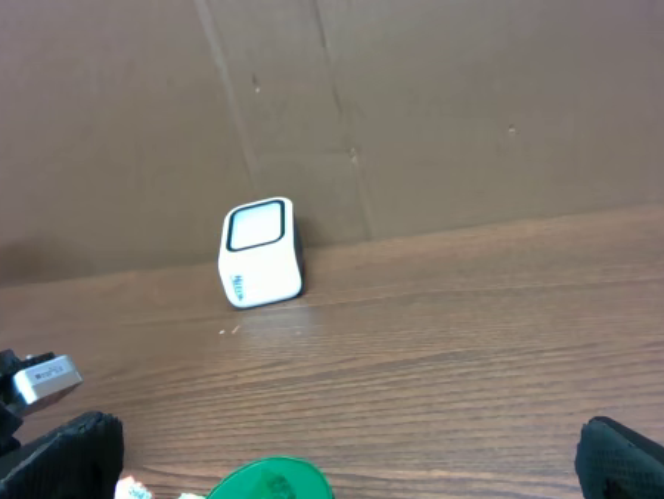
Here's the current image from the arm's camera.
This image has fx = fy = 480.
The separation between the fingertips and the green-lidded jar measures 128 mm.
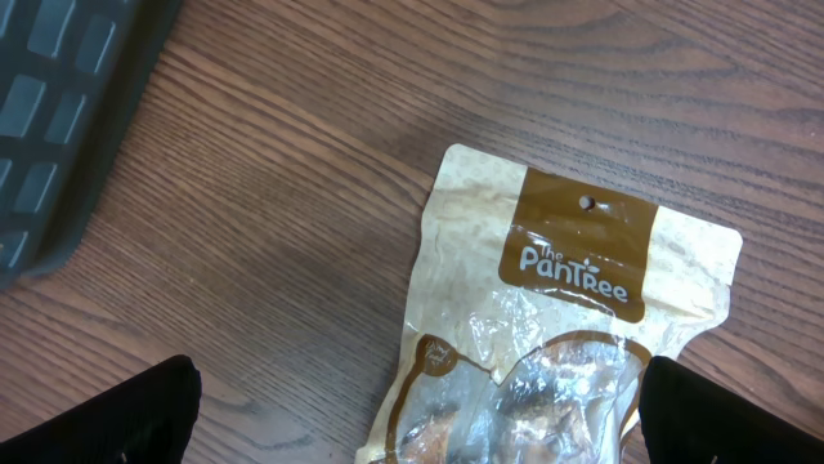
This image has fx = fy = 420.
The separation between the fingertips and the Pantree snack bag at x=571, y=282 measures 126 mm.
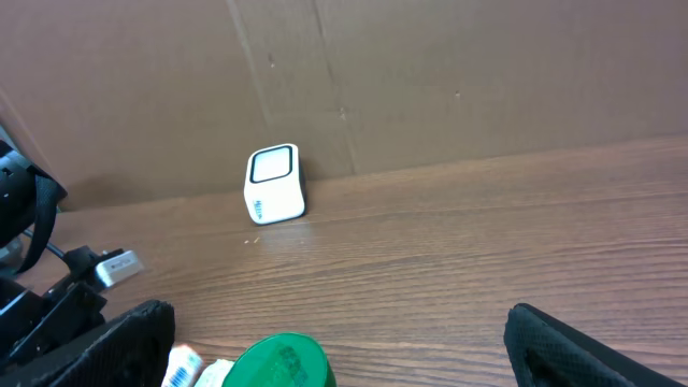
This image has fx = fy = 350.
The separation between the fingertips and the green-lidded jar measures 128 mm.
